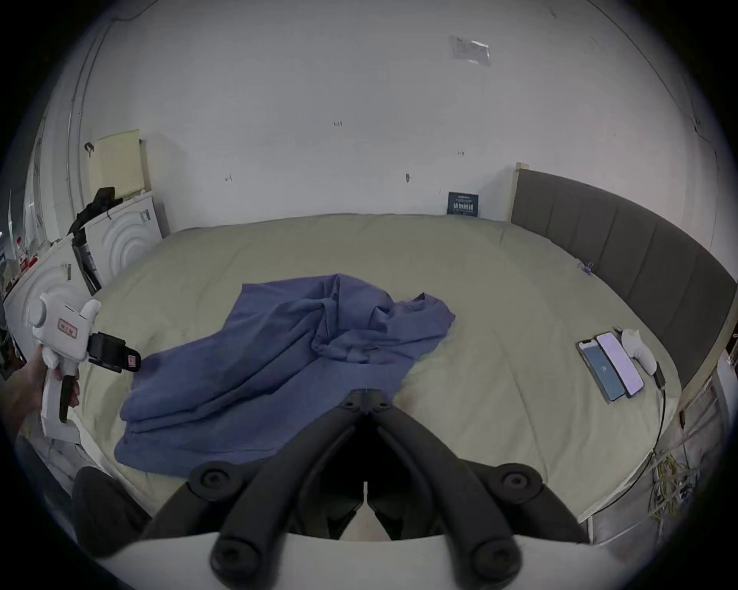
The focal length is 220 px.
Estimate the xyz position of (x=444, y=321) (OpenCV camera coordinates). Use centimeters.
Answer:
(11.8, 4.1, 32.8)

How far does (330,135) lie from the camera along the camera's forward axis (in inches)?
33.68

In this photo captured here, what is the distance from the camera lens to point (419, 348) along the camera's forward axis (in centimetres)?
30.0

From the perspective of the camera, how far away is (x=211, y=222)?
1.069 meters

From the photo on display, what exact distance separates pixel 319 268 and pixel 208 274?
0.334 meters

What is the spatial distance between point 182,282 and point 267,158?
31.07 inches

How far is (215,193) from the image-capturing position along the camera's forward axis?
3.195ft

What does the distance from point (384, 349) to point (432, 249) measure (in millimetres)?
421

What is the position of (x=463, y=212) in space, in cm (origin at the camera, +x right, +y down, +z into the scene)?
(51.3, -44.7, 106.1)

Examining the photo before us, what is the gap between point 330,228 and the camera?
2.654 ft

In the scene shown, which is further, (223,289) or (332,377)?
(223,289)

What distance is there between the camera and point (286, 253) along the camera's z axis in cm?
60.8

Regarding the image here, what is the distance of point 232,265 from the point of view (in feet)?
1.812

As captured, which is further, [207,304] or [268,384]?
[207,304]

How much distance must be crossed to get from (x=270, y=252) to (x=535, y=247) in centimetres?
89.4

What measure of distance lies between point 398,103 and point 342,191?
0.530 meters

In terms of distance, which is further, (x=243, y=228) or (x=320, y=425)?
(x=243, y=228)

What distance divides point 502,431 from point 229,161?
145.7 centimetres

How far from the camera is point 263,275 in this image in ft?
1.627

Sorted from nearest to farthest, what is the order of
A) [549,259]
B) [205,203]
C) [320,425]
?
[320,425]
[549,259]
[205,203]

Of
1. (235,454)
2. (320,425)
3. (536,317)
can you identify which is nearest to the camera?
(320,425)

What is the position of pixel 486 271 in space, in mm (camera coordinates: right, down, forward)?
(297, -61, 501)

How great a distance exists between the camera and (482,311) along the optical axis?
37.6 centimetres
